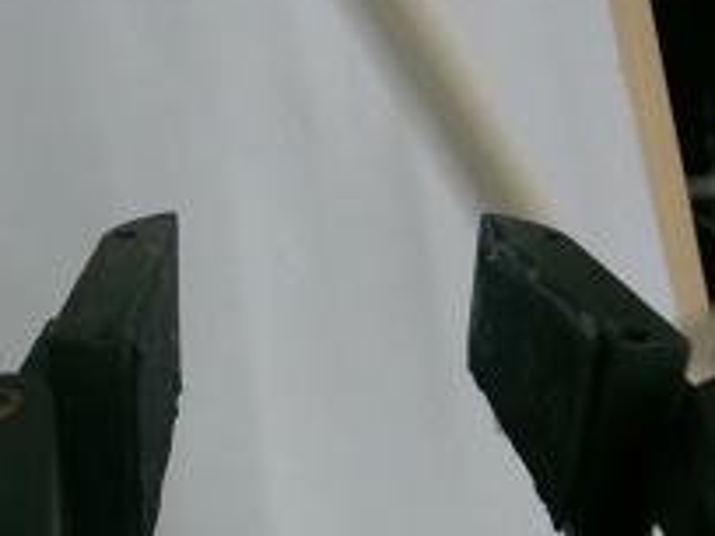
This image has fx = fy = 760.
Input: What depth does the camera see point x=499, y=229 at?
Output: 3.9 inches
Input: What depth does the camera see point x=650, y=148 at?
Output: 19.5 inches
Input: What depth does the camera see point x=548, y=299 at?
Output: 3.3 inches
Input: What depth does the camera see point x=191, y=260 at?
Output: 8.9 inches
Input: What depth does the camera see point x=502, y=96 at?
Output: 14.0 inches
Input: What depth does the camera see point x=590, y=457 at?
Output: 3.1 inches
